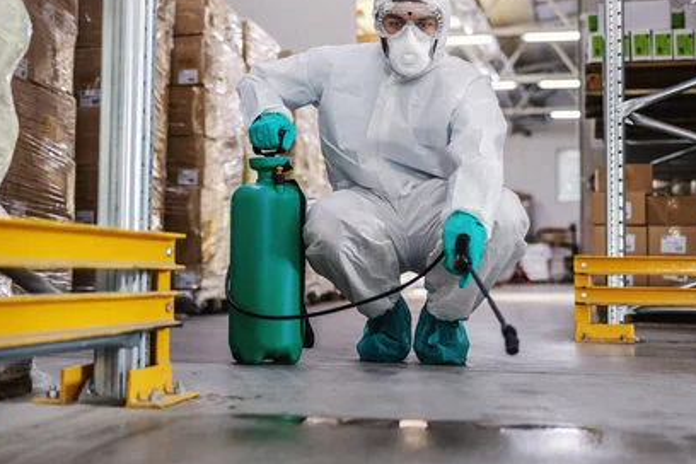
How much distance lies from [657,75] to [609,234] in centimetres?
170

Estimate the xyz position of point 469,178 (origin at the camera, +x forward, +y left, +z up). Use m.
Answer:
(3.16, -0.42, 0.19)

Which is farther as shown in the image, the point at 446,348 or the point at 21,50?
the point at 446,348

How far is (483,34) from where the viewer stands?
534 inches

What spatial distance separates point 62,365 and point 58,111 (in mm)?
1084

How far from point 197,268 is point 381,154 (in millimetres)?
2628

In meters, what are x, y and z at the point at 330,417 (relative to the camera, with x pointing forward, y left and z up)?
(2.24, 0.04, -0.45)

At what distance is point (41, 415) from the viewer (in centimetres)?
219

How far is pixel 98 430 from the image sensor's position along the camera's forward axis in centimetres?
201

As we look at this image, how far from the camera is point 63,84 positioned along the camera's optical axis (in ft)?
12.5

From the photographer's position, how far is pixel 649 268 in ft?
15.1

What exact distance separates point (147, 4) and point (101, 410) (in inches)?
43.4

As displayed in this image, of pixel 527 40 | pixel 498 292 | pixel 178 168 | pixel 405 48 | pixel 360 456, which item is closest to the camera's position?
pixel 360 456

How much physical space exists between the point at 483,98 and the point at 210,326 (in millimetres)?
2422

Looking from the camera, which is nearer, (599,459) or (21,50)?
(599,459)

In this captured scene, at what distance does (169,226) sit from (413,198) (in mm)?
2818

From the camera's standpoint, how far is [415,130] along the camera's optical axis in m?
3.57

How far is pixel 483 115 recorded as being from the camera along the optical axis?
337cm

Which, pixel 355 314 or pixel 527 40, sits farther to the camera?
pixel 527 40

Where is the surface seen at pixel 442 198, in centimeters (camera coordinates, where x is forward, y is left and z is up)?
(360, -37, 13)

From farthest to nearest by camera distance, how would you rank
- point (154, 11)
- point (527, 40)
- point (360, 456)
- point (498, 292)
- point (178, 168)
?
point (527, 40) > point (498, 292) > point (178, 168) > point (154, 11) > point (360, 456)

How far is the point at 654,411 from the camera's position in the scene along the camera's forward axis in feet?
7.89

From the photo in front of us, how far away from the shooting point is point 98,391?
2433 millimetres
